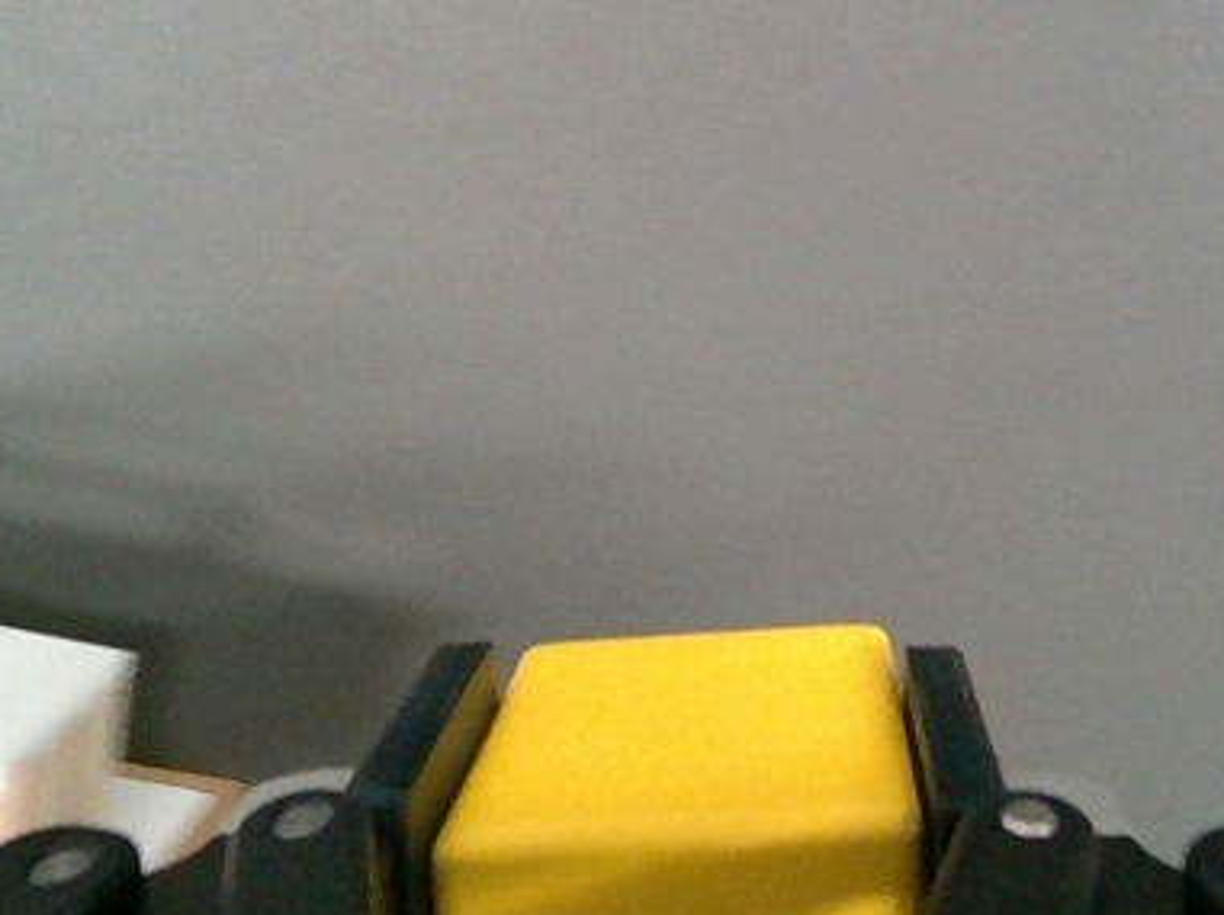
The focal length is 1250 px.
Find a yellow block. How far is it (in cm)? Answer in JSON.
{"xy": [676, 842], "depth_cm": 12.0}
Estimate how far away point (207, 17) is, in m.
0.523
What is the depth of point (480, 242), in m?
0.541
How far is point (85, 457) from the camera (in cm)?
56.4
